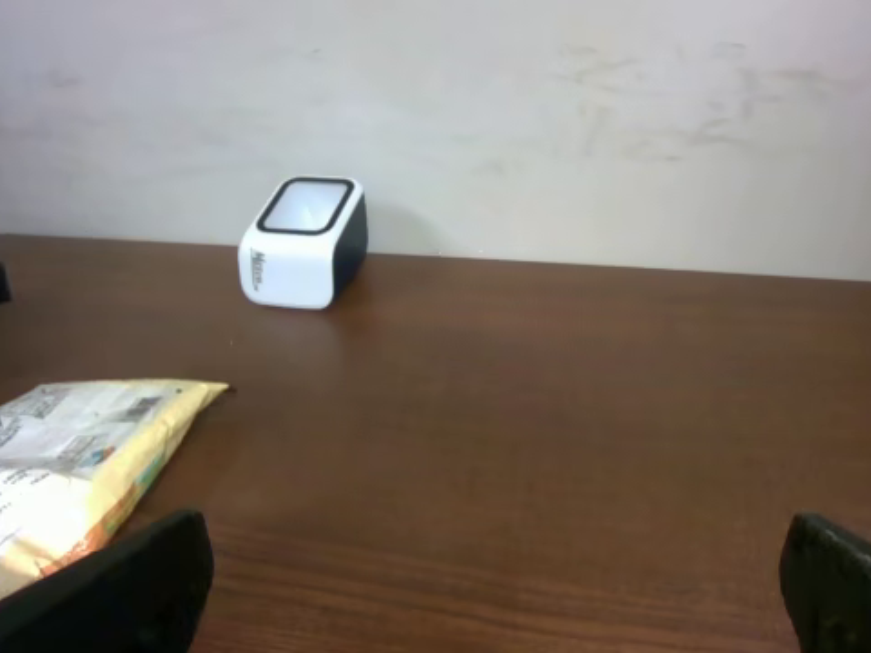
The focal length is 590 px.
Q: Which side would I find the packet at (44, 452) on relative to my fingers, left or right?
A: My answer: left.
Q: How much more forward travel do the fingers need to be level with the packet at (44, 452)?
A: 0.185 meters or so.
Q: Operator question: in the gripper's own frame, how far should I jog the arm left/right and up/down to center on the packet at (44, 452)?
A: Move 0.245 meters to the left and 0.124 meters down.
